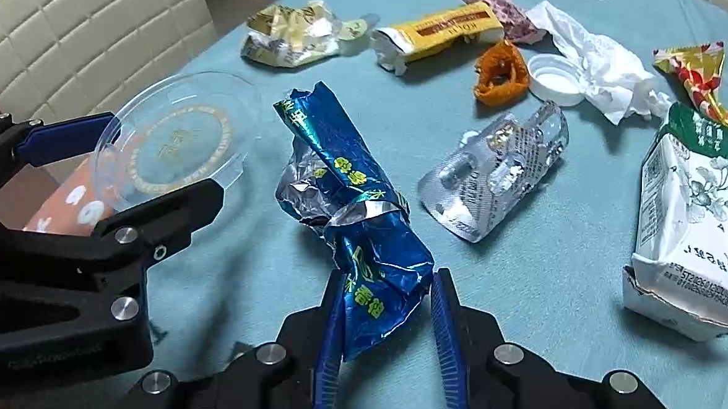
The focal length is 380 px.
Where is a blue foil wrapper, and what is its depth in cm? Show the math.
Position in the image: (334, 188)
Opposite edges: (295, 89), (397, 327)
Apparent size = sqrt((397 - 295)^2 + (327 - 89)^2) = 259 px
Physical size: about 8.6 cm
Distance = focal length * physical size / apparent size = 380 * 8.6 / 259 = 12.6 cm
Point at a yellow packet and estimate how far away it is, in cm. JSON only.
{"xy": [407, 43], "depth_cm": 20.8}
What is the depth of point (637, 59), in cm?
19.5
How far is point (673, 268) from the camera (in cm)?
10.1
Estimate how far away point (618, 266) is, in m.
0.143
